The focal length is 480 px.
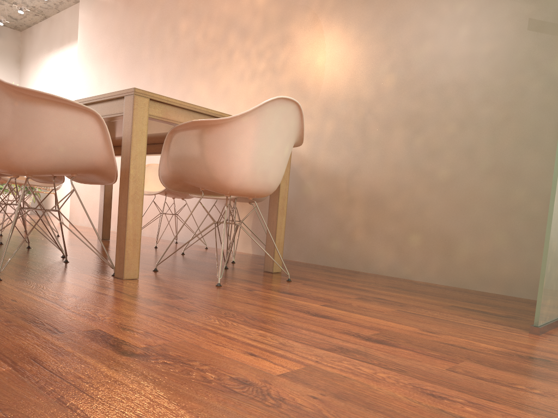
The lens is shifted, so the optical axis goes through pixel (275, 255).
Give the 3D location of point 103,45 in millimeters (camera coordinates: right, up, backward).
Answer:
(-2009, 2457, -5614)

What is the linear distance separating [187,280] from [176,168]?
549mm

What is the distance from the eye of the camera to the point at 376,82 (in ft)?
10.4

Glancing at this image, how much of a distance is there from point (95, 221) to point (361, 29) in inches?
152

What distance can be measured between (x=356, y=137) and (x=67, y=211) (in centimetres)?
601

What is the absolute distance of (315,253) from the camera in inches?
139

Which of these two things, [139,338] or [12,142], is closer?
[139,338]

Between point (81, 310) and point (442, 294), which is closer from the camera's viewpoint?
point (81, 310)

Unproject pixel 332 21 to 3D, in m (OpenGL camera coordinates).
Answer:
(0.40, 1.67, -3.42)

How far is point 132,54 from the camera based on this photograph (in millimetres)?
5189

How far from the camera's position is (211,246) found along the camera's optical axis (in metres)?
4.33

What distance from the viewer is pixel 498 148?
2.67m

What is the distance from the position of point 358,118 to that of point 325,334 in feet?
7.43

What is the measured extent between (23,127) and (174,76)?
10.2 ft

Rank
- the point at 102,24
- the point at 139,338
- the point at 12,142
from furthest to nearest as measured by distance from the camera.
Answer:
the point at 102,24, the point at 12,142, the point at 139,338

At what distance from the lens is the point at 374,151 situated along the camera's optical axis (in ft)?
10.5

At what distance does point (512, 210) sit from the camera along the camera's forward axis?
2.62 m

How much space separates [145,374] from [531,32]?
2.69 metres

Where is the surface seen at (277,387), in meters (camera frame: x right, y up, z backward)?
(0.00, -0.25, -0.93)

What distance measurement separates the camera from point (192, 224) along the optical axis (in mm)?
4513

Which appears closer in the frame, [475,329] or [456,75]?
[475,329]

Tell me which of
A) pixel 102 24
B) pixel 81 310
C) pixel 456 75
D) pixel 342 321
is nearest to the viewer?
pixel 81 310

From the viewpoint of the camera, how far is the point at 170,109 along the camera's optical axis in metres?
2.16
